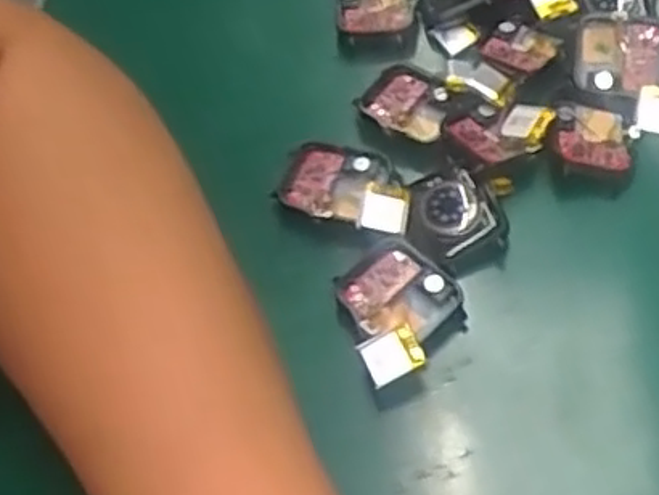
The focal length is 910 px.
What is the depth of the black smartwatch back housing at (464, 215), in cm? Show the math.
Edges: (457, 167), (457, 275)
True size ~ 4.4 cm
Size in the image = 275 - 167 = 108 px
Depth = focal length * true size / size in the image = 910 * 4.4 / 108 = 37.1 cm
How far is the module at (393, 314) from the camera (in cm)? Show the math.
Edges: (366, 256), (424, 366)
True size ~ 4.7 cm
Size in the image = sqrt((424 - 366)**2 + (366 - 256)**2) = 124 px
Depth = focal length * true size / size in the image = 910 * 4.7 / 124 = 34.5 cm
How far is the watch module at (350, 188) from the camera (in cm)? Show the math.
Edges: (276, 189), (408, 216)
True size ~ 5.6 cm
Size in the image = sqrt((408 - 276)**2 + (216 - 189)**2) = 135 px
Depth = focal length * true size / size in the image = 910 * 5.6 / 135 = 37.7 cm
